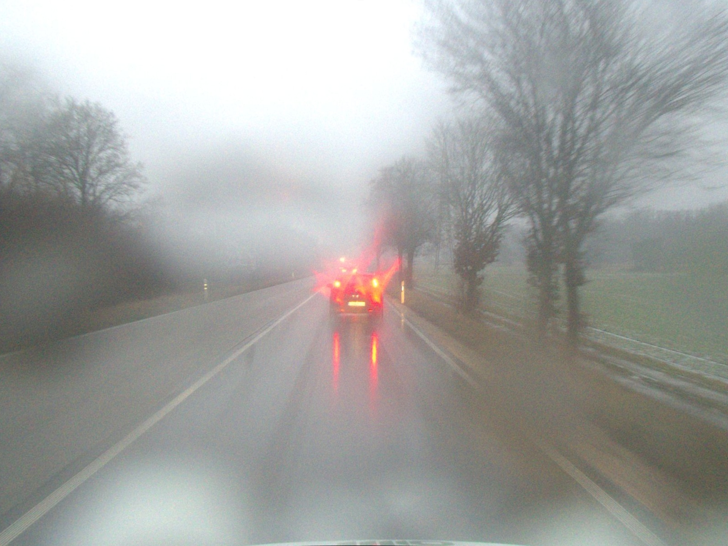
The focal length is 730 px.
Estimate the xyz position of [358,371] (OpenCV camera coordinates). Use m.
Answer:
(-0.16, 2.72, 21.29)

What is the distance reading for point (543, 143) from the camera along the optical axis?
66.7 ft

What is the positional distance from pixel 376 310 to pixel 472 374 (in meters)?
10.4

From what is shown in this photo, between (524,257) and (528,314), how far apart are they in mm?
1726

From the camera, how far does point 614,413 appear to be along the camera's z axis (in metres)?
7.91

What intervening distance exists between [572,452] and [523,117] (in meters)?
14.7

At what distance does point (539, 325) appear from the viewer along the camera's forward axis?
75.2 feet

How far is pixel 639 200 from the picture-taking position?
17851mm

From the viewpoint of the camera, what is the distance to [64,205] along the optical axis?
3078cm

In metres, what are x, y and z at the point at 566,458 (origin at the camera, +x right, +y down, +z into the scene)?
(1.72, 1.50, 6.26)

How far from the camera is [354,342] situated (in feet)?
70.2

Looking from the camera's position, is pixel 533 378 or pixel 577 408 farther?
pixel 533 378

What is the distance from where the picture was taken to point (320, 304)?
70.1ft

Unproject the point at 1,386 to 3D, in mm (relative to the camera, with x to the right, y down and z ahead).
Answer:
(-4551, 1367, 9201)

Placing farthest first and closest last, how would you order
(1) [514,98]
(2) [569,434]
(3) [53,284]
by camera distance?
1. (3) [53,284]
2. (1) [514,98]
3. (2) [569,434]

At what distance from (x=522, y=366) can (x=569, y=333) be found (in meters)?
9.39

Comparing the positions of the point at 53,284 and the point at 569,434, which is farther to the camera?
the point at 53,284

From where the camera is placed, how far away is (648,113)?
18501 mm

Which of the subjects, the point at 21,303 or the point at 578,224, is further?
the point at 21,303

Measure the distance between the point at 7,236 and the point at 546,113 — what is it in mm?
17882

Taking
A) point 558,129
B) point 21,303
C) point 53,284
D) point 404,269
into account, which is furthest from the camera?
point 404,269

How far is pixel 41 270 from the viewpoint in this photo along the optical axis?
2342cm

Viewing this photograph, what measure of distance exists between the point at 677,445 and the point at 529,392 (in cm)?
299
